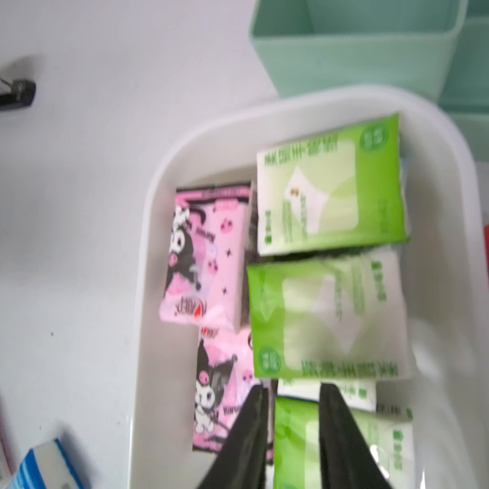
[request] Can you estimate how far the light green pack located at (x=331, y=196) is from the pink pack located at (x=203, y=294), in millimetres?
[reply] Just about 78 millimetres.
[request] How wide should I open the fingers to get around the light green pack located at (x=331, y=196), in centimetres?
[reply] 6.5 centimetres, roughly.
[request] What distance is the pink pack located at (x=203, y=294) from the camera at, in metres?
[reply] Around 0.140 metres.
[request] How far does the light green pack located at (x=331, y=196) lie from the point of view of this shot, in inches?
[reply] About 4.9 inches from the camera.
